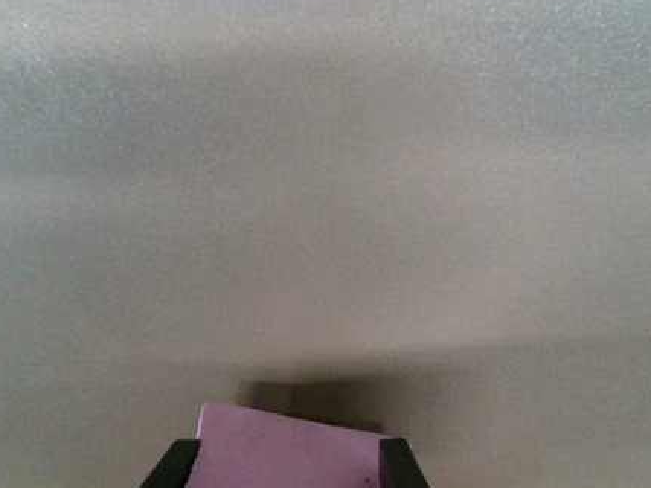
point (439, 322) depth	16.7 centimetres
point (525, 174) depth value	15.3 centimetres
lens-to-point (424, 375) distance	17.3 centimetres
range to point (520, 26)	14.1 centimetres
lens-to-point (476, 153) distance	15.2 centimetres
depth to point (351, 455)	15.7 centimetres
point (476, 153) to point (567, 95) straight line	2.6 centimetres
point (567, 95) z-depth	14.6 centimetres
